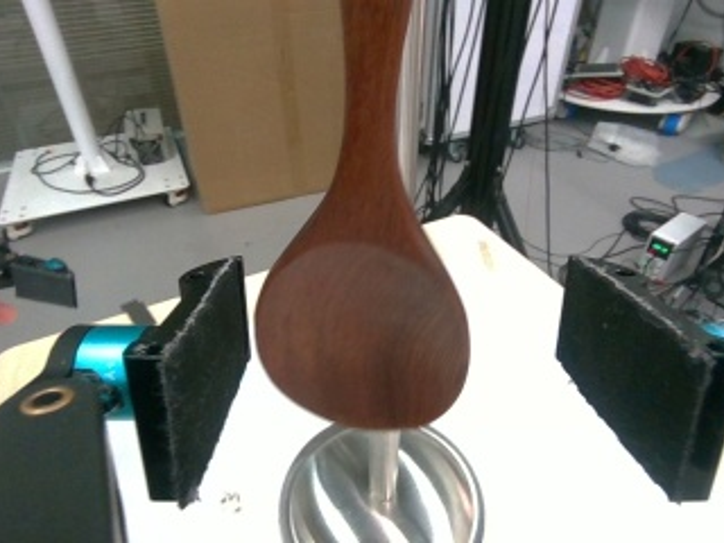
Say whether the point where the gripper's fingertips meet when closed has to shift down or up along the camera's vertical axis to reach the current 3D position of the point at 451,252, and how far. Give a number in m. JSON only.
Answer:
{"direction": "up", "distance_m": 0.031}

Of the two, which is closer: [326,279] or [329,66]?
[326,279]

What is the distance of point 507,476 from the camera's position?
373mm

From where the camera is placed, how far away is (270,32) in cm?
159.4

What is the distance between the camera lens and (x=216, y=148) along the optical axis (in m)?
1.754

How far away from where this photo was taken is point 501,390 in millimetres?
437

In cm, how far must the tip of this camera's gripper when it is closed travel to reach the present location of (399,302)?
3.3

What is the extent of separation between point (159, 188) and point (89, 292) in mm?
537

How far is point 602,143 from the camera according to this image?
93.00 inches

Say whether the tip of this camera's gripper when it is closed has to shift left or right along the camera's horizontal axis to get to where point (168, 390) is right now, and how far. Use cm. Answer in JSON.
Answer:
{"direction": "left", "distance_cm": 3.4}

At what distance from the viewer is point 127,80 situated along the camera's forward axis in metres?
2.128

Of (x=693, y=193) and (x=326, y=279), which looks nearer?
(x=326, y=279)

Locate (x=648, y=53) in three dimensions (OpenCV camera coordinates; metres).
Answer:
(1.515, -1.158, 2.614)

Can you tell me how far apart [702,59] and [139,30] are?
9.168 ft

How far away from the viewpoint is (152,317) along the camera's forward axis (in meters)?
0.534

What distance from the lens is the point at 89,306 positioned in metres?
1.478

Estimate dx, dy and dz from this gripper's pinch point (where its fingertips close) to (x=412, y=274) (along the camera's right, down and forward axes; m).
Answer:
(0.008, -0.005, 0.028)

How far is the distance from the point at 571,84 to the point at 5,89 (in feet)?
8.723

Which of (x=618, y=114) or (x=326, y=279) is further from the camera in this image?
(x=618, y=114)

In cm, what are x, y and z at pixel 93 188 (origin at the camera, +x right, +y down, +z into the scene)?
(-104.8, -32.3, 189.3)

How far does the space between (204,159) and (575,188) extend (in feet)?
4.891

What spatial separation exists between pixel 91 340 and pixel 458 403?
38.5 centimetres

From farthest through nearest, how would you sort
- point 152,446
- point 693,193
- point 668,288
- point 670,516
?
point 693,193
point 668,288
point 670,516
point 152,446

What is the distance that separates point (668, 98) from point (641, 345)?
291.7 cm

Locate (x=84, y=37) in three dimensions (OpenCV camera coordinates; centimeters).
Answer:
(-113.5, -95.9, 197.4)

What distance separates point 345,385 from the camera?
6.53 inches

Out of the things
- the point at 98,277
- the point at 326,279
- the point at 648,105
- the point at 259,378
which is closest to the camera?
the point at 326,279
